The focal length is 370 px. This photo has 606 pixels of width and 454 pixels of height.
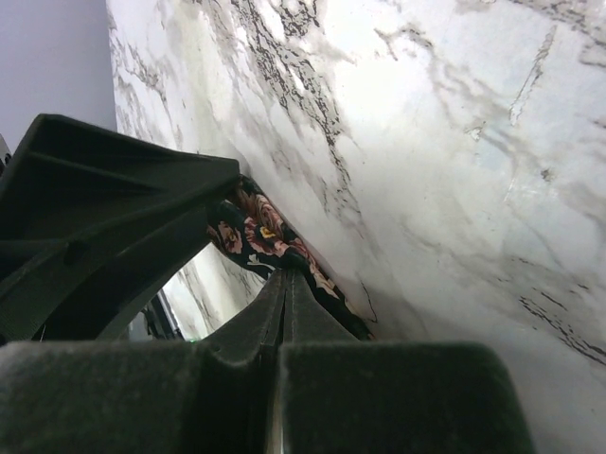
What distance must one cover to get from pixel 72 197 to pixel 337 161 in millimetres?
90

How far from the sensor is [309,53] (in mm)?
124

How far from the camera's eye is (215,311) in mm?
267

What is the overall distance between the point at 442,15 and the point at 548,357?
3.12 inches

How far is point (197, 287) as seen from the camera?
29.4 centimetres

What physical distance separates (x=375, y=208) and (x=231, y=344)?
2.35 inches

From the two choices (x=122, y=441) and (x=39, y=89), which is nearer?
(x=122, y=441)

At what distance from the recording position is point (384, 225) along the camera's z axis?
0.366ft

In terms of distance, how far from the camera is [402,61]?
0.09 m

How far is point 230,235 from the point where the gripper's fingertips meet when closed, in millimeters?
36

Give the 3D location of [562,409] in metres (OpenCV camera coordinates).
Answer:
(0.056, 0.039, 0.079)

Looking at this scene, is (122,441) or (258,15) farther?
(258,15)

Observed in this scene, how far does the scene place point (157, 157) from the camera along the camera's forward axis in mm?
149

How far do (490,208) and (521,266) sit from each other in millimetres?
14

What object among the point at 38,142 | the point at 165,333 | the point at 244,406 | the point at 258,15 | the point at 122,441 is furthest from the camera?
the point at 165,333

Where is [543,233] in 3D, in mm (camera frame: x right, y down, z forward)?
(48, 1, 75)

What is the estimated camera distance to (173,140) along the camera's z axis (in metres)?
0.27

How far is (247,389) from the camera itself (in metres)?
0.05

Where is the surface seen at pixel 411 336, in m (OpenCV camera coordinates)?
(0.032, 0.032, 0.112)

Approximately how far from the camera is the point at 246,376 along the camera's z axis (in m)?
0.04

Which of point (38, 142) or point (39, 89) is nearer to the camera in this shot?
point (38, 142)

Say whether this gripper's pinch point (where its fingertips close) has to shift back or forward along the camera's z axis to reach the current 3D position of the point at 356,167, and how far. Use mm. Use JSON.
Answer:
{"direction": "back", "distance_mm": 33}

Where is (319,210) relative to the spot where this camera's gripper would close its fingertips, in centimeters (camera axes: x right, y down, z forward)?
(1.1, -2.6, -1.2)

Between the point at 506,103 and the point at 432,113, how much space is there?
18 millimetres

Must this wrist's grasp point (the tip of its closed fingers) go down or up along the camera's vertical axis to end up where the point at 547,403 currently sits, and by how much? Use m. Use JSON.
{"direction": "down", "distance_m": 0.019}

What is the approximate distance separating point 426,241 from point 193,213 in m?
0.11

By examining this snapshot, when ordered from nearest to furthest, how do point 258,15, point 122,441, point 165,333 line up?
point 122,441 → point 258,15 → point 165,333
